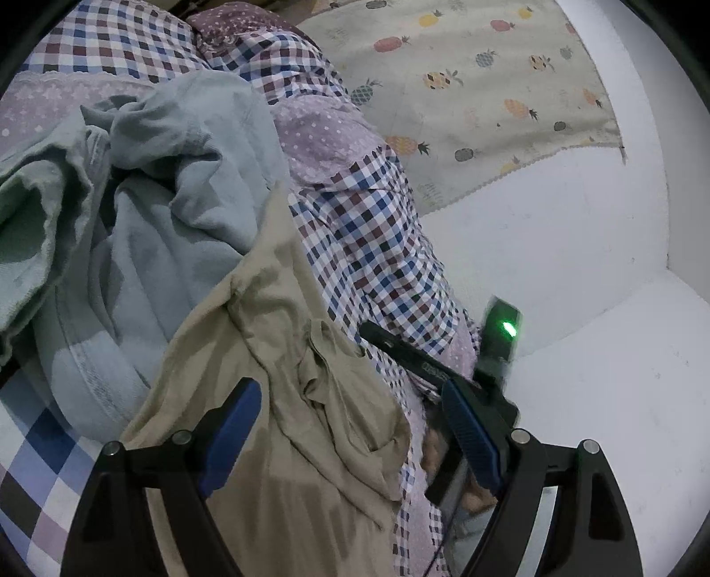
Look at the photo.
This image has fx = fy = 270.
Tell me the distance from the camera to the spot at x=469, y=423. Reply in plain English.
It's 83 millimetres away.
Camera distance of the spot at x=213, y=249? Reply in plain English.
Maybe 163 millimetres.
From where this photo was taken, how far away is the spot at x=235, y=291? Reply in plain English.
Looks like 153 millimetres.
